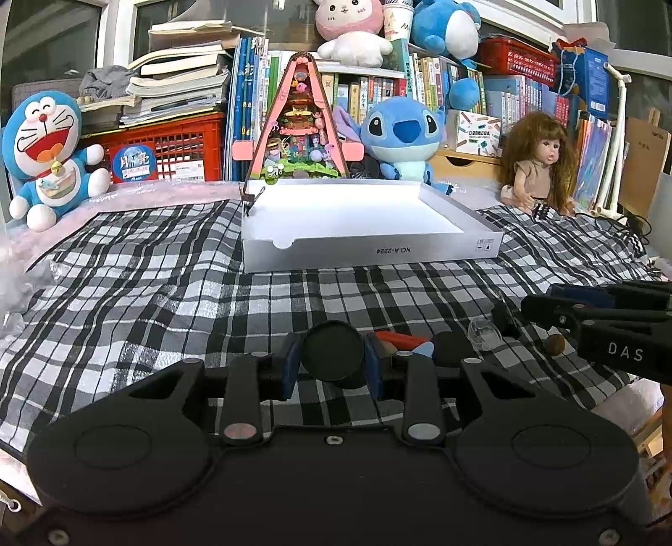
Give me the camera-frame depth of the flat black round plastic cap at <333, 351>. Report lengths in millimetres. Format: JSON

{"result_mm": 134}

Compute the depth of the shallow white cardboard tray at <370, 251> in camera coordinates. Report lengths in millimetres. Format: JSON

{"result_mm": 307}

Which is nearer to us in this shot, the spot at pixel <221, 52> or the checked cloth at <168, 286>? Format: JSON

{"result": "checked cloth at <168, 286>"}

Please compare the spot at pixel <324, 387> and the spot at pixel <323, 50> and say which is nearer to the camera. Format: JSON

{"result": "spot at pixel <324, 387>"}

